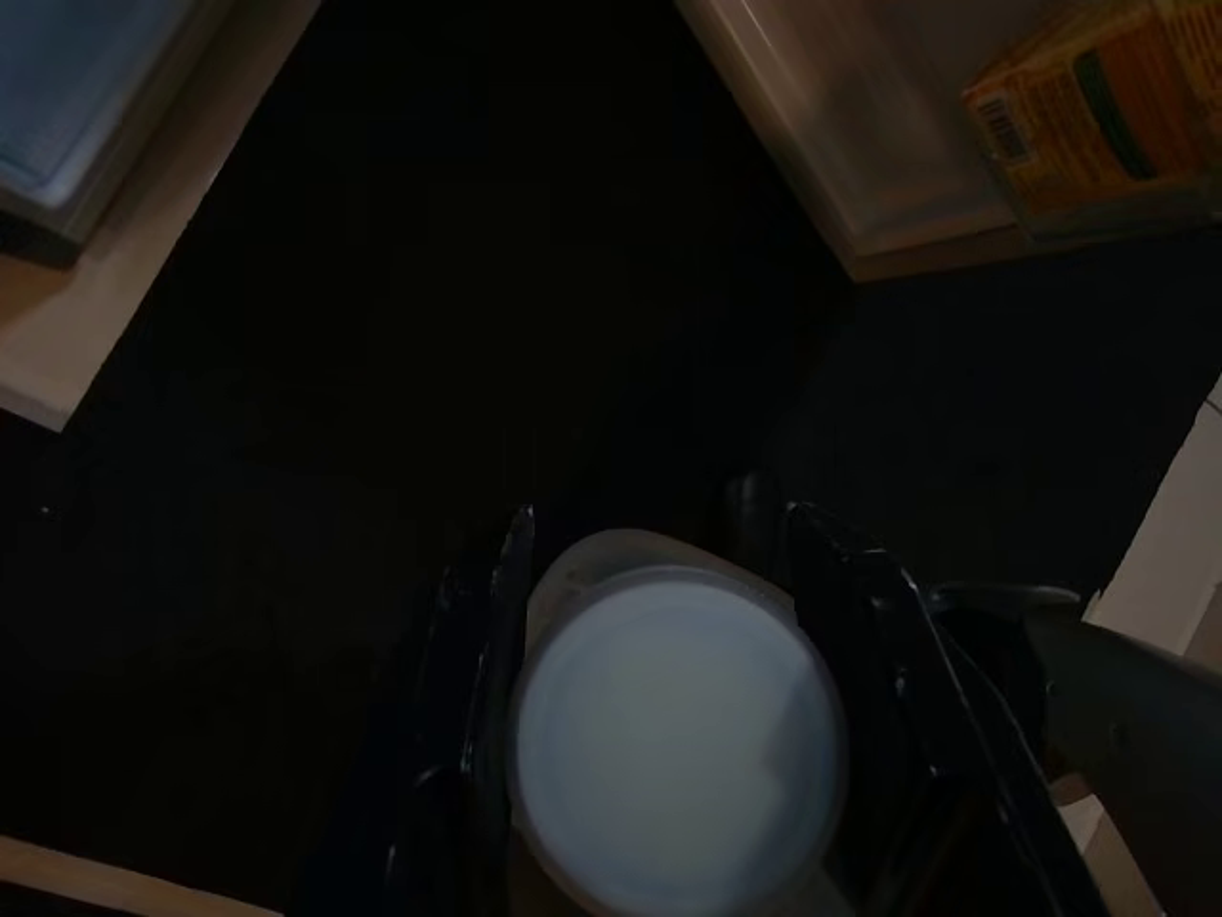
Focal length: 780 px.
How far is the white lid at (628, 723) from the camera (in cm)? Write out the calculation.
Real size ≈ 3.4 cm
Edges: (508, 723), (844, 723)
Size in pixels = 844 - 508 = 336 px
Depth = focal length × real size / size in pixels = 780 × 3.4 / 336 = 7.9 cm
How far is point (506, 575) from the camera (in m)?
0.09
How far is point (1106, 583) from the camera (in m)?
0.88
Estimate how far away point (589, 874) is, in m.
0.07
